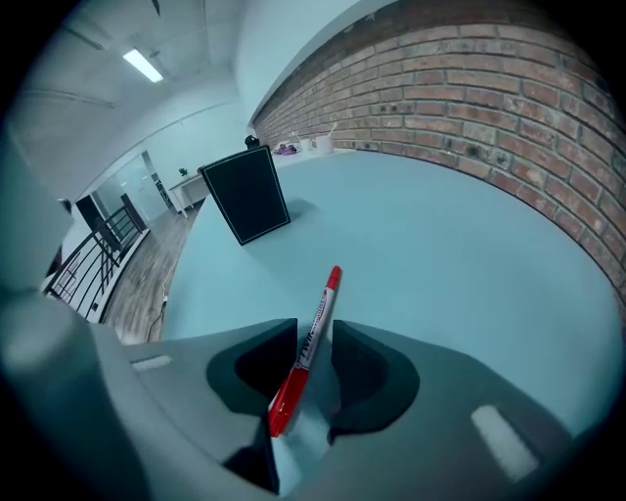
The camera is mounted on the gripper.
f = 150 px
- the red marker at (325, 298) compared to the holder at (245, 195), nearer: The red marker.
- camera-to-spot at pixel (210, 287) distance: 16.8 centimetres.
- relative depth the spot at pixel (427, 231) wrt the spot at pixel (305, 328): 4.5 centimetres.
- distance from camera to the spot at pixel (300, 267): 16.6 centimetres.
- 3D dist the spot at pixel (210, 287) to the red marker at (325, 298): 15.2 centimetres.
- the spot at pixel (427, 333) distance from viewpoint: 8.9 centimetres.
